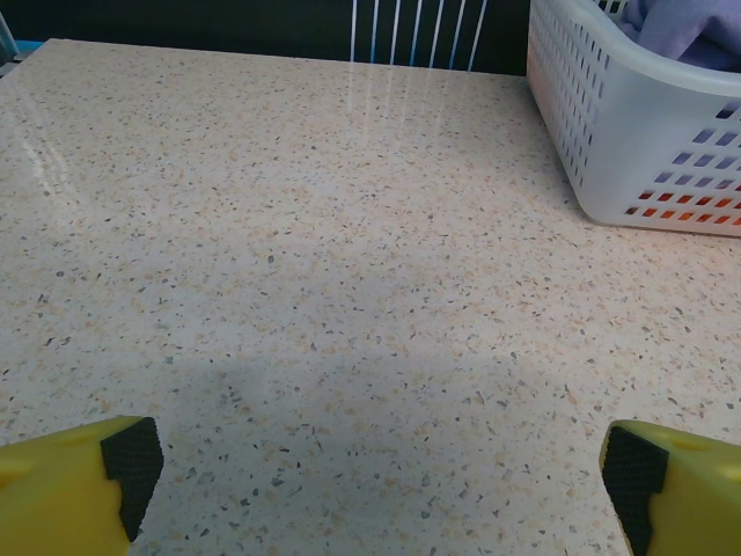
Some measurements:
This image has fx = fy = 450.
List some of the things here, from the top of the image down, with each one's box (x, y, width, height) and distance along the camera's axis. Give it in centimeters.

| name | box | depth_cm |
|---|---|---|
| white plastic laundry basket | [528, 0, 213, 235] | 20.4 |
| purple cloth | [619, 0, 122, 72] | 22.6 |

